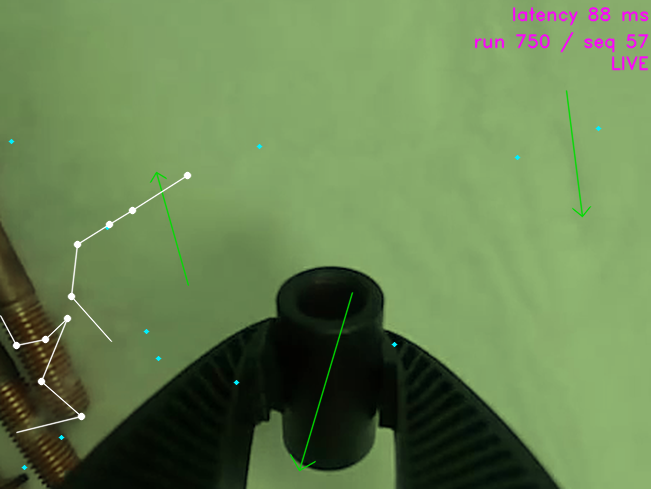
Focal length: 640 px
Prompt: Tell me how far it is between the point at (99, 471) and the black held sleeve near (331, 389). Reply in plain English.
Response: Straight line: 4.5 centimeters.

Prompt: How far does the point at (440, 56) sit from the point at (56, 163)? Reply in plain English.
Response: Roughly 9.3 centimeters.

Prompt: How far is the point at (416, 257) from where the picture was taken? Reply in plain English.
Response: Approximately 14.6 centimeters.

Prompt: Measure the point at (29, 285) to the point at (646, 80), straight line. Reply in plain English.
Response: They're about 14.5 centimeters apart.

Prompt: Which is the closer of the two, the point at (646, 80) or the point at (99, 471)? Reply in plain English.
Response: The point at (99, 471) is closer.

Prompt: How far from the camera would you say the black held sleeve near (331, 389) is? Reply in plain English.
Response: The black held sleeve near (331, 389) sits about 12.1 centimeters away.

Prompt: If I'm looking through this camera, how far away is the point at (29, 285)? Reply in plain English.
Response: The point at (29, 285) sits about 15.2 centimeters away.

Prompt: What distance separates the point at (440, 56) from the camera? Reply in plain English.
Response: 14.3 centimeters.

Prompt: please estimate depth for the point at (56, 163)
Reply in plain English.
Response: That's 15.5 centimeters.

